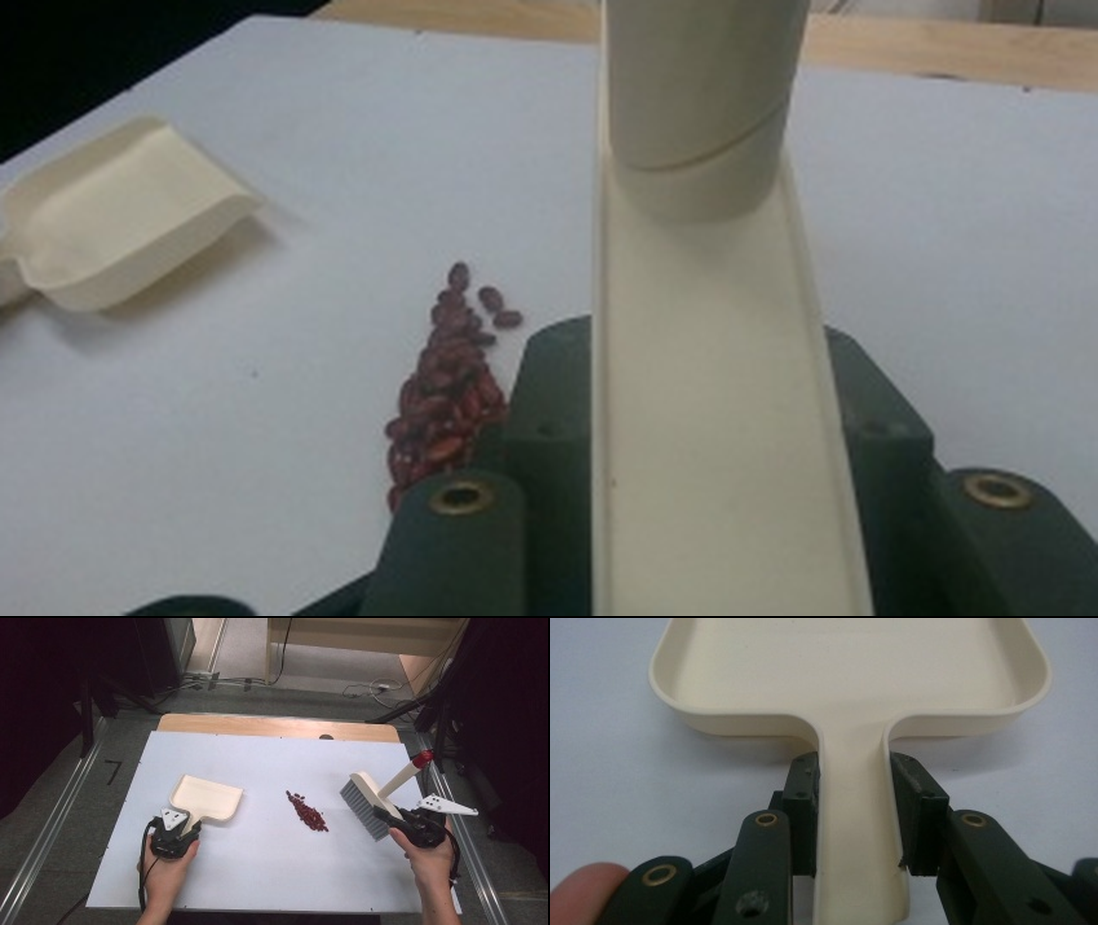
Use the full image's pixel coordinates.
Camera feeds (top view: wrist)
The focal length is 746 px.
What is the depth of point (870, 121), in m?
0.348
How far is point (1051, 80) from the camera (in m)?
0.370
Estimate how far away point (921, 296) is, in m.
0.268
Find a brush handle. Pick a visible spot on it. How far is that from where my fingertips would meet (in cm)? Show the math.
Where the fingertips would meet: pixel (690, 429), depth ≈ 11.2 cm
Brush handle: pixel (713, 319), depth ≈ 8.5 cm
Forward = object depth − fingertip depth = 8.5 − 11.2 = -2.7 cm
Right of the fingertips ≈ 0.0 cm
Down from the fingertips ≈ -1.4 cm
Straight-line distance = √(forward² + right² + down²) = √((-2.7)² + 0.0² + (-1.4)²) = 3.0 cm
